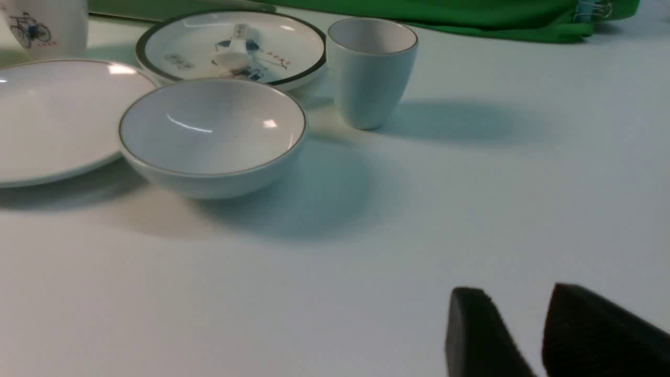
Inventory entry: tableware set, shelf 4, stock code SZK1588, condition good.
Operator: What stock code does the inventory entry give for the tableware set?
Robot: The stock code is SZK1588.
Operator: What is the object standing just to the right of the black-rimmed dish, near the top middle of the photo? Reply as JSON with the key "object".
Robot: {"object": "cup"}
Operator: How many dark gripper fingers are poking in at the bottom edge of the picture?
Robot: There are two dark gripper fingers at the bottom edge.
Operator: Which is farther out, the surface at x=240, y=28 or the surface at x=110, y=71?
Robot: the surface at x=240, y=28
Operator: How much more distant than the surface at x=413, y=44 is the surface at x=101, y=39?
Robot: roughly 14.6 cm
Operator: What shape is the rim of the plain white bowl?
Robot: The rim of the bowl is round.
Operator: From where the camera stands, is the surface at x=199, y=313 or the surface at x=506, y=247 closer?
Robot: the surface at x=199, y=313
Operator: distance from camera to the bowl at x=212, y=131?
Robot: roughly 38.3 cm
